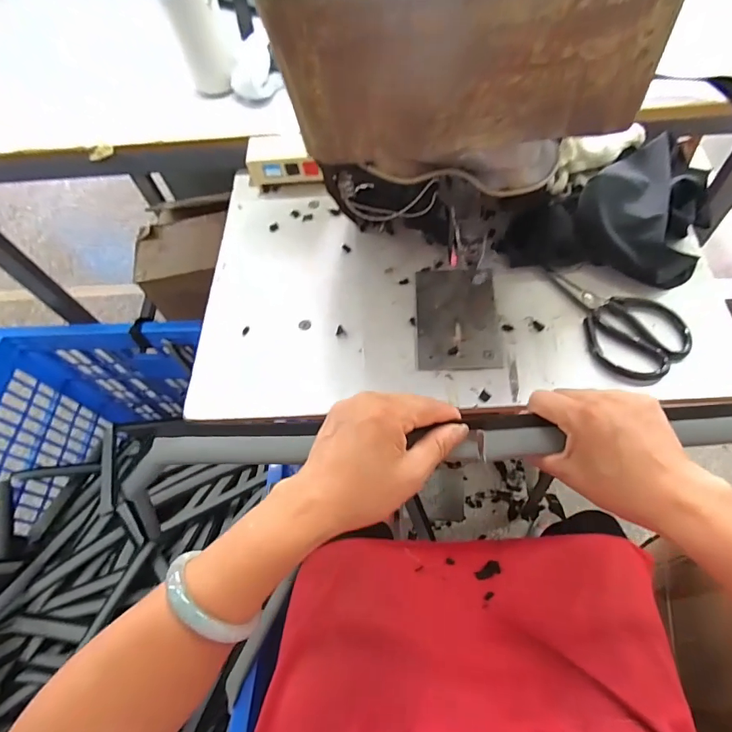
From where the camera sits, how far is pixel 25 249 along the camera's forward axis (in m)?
1.617

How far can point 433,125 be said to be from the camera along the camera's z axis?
293 millimetres

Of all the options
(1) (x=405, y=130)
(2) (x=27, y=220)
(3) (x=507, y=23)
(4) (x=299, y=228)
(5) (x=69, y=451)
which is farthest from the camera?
(2) (x=27, y=220)

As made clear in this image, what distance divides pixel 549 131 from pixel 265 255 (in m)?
0.386

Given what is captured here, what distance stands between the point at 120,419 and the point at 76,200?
1.105 metres

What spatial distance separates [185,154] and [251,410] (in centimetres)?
120.4

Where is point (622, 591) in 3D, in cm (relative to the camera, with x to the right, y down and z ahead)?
(31.0, 27.1, 46.1)

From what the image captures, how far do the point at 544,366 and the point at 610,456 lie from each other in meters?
0.196

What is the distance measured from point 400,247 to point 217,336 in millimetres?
250

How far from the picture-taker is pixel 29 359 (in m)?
0.975

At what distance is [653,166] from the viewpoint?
50.1 centimetres

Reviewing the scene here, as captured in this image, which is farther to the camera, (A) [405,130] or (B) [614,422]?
(A) [405,130]

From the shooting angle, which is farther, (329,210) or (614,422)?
(329,210)

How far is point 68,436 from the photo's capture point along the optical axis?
1.062 metres

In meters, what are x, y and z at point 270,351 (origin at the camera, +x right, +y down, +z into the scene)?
(-0.105, -0.013, 0.506)

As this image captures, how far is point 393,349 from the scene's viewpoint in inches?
19.15

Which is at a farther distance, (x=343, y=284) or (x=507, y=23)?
(x=343, y=284)

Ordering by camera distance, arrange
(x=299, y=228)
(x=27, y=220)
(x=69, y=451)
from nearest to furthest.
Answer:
(x=299, y=228), (x=69, y=451), (x=27, y=220)

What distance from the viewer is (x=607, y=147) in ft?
1.684

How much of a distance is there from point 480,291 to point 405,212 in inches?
5.60

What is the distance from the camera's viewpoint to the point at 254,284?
559 millimetres

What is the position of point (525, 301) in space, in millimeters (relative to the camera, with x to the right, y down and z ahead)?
(189, -73, 495)

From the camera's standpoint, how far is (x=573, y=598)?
1.551ft
